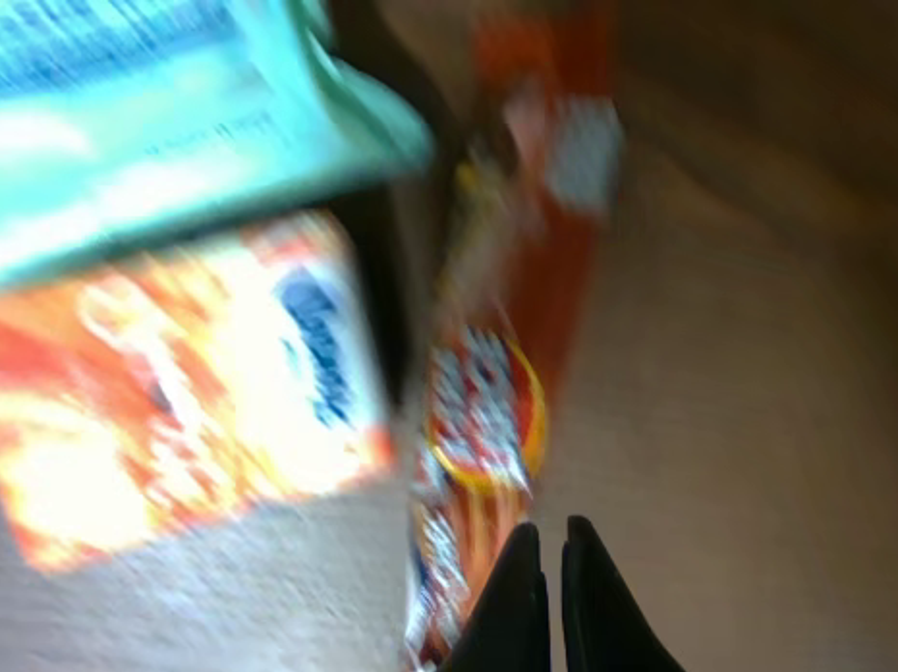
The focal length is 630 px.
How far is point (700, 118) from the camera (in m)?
0.162
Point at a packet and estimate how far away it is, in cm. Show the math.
Pixel: (165, 385)
Opposite edges: (127, 260), (203, 522)
Size in pixels = sqrt((203 - 127)**2 + (522 - 260)**2) = 273 px
Real size ~ 5.2 cm
Distance = focal length * real size / size in pixels = 630 * 5.2 / 273 = 12.0 cm
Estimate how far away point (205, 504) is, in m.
0.123
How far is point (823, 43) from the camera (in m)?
0.166
